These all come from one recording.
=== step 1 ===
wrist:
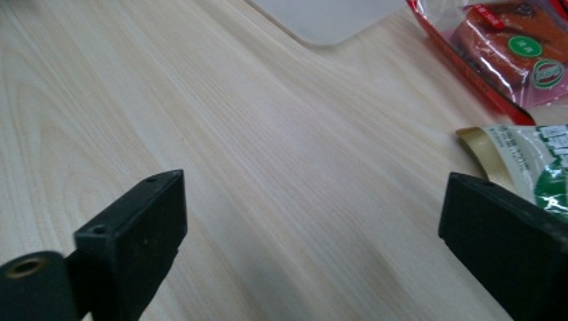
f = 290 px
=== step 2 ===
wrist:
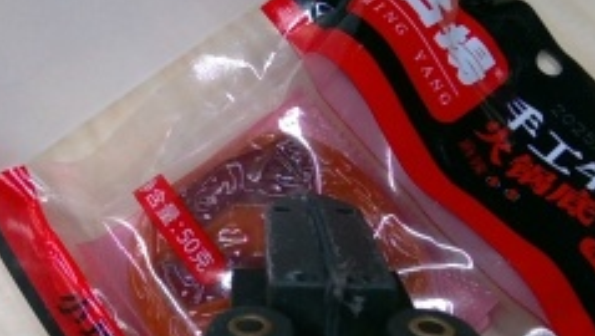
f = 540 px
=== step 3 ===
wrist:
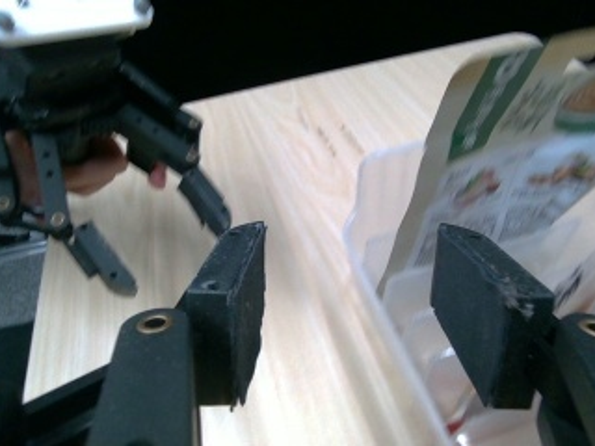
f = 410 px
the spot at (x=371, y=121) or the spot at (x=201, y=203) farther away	the spot at (x=371, y=121)
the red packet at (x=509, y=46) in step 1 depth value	6.6 inches
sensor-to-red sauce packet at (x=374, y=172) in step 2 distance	5.1 inches
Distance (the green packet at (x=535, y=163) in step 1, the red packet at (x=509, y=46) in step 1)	2.8 inches
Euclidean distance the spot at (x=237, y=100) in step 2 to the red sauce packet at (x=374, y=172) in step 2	1.7 inches
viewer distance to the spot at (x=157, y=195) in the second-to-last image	5.3 inches
